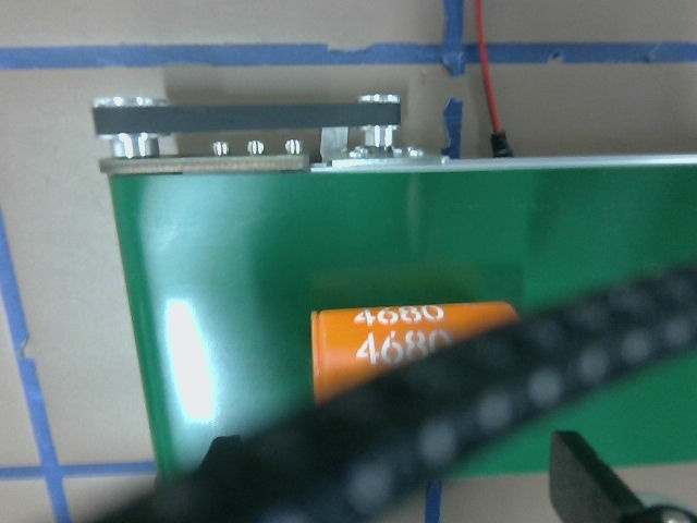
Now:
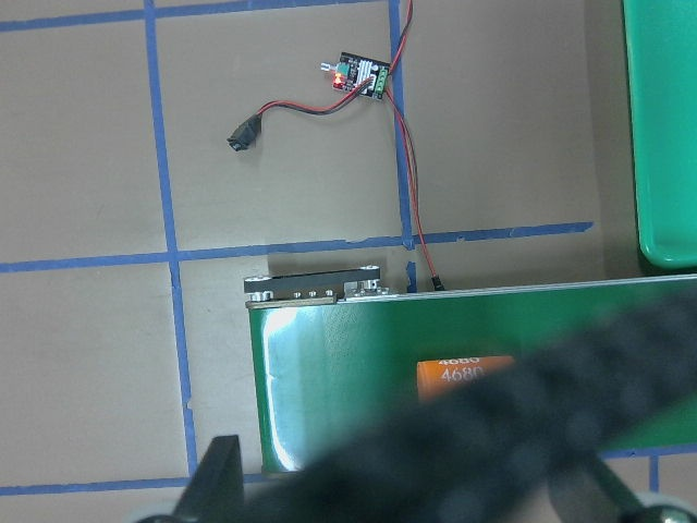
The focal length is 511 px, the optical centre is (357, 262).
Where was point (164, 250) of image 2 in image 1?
out of view
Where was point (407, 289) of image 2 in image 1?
[442, 150]
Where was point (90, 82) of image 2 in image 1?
out of view
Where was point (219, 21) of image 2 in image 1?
out of view
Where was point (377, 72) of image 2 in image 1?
out of view
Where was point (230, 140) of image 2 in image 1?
out of view
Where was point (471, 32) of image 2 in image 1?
out of view
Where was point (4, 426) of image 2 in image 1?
out of view
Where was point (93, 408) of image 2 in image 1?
out of view
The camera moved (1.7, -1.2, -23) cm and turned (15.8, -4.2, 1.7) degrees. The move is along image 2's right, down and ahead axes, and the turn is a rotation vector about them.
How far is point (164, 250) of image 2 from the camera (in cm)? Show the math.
In image 1: out of view, so can't triangulate
Depth by eye ≈ 51.6 cm
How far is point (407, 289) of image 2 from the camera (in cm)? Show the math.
In image 1: (442, 150)
Lens distortion: small
With the camera's turn undone = (442, 150) rotated by (-15.8, 4.2, -1.7) degrees = (478, 289)
Parallax in x = 478 - 407 = 71 px
Pixels from centre = 478 - 357 = 121 px
Depth = (focal length · move right - pixels from centre · move ahead) / parallax = (511 · 1.7 - 121 · (-23)) / 71 = (868.7 - (-2783)) / 71 = 3651.7 / 71 = 51.4 cm
